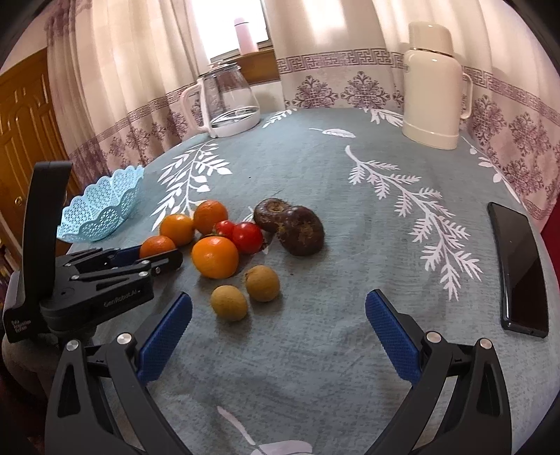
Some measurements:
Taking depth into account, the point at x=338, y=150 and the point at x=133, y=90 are 93.1 cm apart.
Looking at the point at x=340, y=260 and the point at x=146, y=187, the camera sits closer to the point at x=340, y=260.
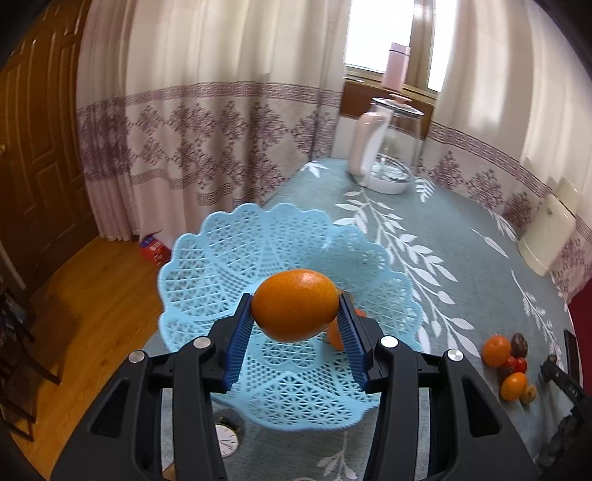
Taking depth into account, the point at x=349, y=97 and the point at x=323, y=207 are 43.7 cm apart.
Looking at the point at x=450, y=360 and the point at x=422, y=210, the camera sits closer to the point at x=450, y=360.
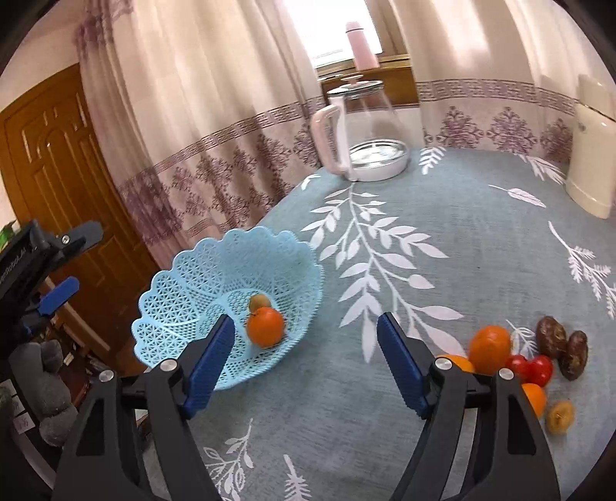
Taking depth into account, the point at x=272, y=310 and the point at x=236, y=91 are 71.2 cm apart.
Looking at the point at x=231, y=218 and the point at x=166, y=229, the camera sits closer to the point at x=231, y=218.
